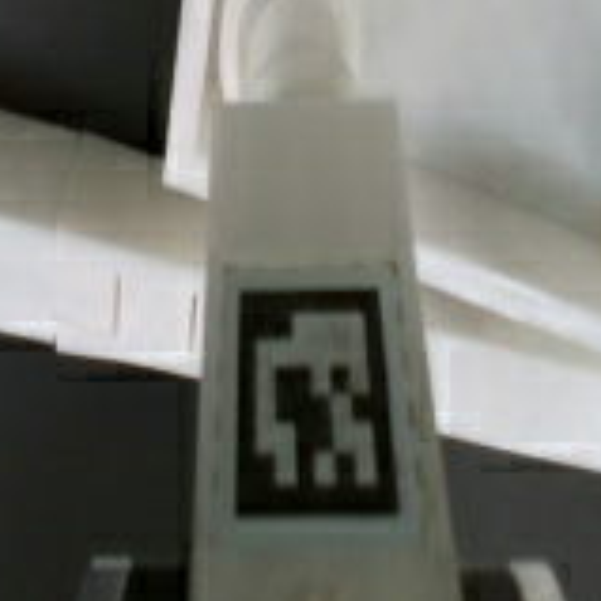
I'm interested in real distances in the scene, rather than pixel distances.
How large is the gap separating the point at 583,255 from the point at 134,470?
0.153m

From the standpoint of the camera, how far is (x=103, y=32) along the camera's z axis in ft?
0.526

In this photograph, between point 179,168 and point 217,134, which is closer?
point 217,134

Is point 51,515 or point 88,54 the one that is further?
point 51,515

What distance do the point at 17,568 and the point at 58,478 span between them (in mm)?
34

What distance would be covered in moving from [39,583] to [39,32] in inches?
5.09

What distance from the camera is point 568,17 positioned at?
0.163m

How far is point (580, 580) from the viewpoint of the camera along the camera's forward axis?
0.819 ft

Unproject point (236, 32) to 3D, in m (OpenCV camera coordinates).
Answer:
(-0.014, -0.033, 0.129)

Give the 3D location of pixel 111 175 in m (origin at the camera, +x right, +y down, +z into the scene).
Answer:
(-0.052, -0.019, 0.162)

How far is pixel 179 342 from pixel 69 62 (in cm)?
5.4

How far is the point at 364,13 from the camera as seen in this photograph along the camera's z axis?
0.520 ft

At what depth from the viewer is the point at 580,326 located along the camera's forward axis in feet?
0.546

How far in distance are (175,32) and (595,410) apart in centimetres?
13.3

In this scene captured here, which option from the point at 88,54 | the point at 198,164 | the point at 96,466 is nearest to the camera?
the point at 198,164

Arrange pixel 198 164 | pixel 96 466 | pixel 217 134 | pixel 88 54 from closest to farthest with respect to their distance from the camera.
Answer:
pixel 217 134 → pixel 198 164 → pixel 88 54 → pixel 96 466

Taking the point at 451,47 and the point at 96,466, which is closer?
the point at 451,47

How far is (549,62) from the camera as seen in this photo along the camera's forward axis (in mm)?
167

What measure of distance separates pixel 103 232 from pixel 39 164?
0.023 metres

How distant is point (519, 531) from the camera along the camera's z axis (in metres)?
0.237

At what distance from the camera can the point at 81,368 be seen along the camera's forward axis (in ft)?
0.649

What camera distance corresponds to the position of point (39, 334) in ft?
0.504

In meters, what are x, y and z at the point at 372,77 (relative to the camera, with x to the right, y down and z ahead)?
(0.020, -0.035, 0.165)
